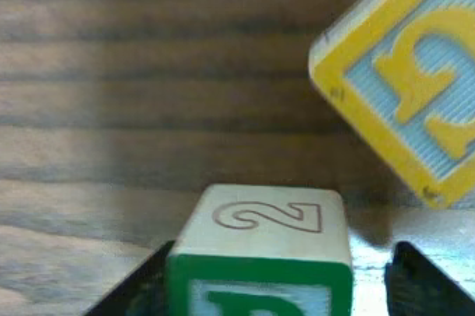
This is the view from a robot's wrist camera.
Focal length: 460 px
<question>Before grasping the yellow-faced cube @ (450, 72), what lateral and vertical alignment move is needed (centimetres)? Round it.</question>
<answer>Right: 2 centimetres and up: 5 centimetres</answer>
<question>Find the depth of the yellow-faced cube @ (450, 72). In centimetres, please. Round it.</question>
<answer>Roughly 6 centimetres</answer>
